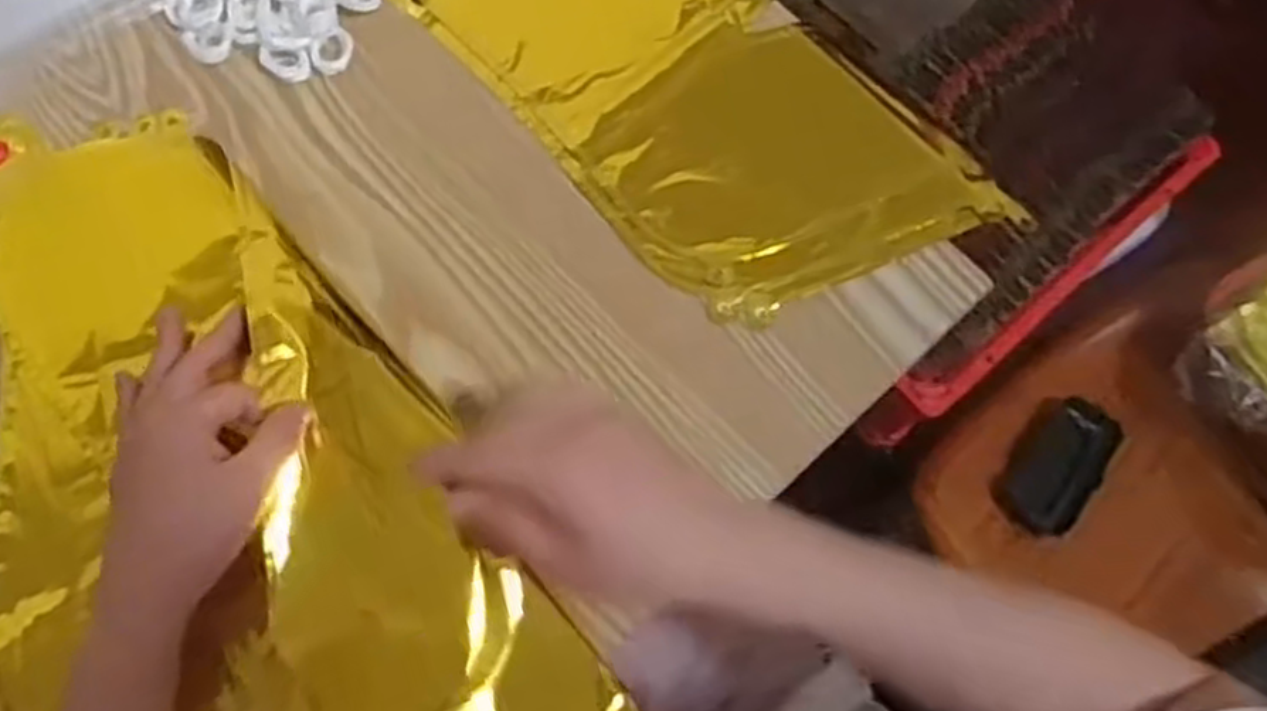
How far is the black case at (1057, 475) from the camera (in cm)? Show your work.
Opposite edges: (1096, 404), (1016, 526)
True size ≈ 11.4 cm
Apparent size = sqrt((1096 - 1016)^2 + (526 - 404)^2) = 146 px
Focal length ≈ 1050 px
Distance = focal length * true size / apparent size = 1050 * 11.4 / 146 = 82.0 cm
